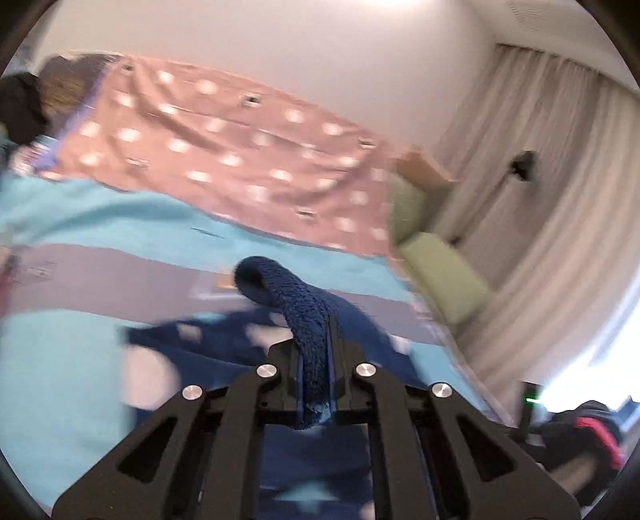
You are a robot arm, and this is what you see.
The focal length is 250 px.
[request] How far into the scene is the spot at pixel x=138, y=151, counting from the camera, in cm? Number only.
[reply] 55.1
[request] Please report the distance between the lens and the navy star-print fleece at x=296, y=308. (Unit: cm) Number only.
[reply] 10.9
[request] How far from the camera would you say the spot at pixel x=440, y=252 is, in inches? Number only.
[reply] 46.4
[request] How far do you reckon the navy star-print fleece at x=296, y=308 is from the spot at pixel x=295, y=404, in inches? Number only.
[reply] 1.9
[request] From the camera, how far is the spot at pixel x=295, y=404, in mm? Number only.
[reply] 65
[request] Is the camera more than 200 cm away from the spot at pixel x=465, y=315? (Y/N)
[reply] N
